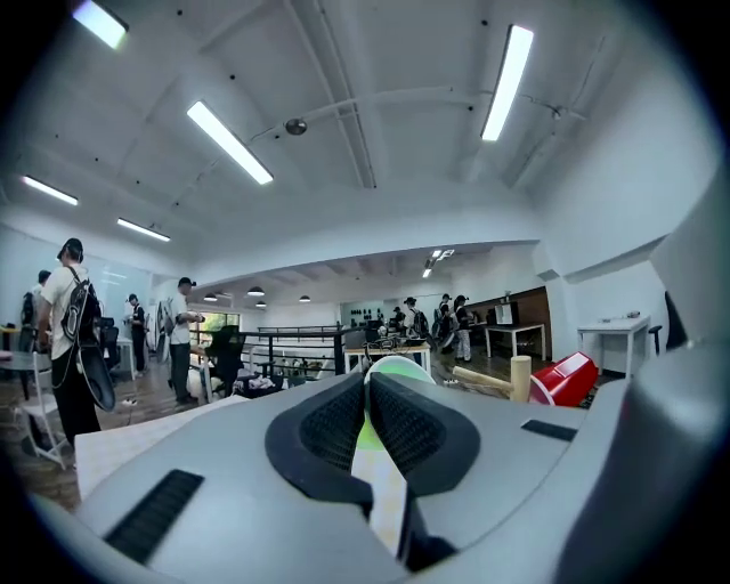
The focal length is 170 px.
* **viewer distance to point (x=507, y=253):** 3.50 m
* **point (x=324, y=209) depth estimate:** 3.23 m
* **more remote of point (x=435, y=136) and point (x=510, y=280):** point (x=510, y=280)
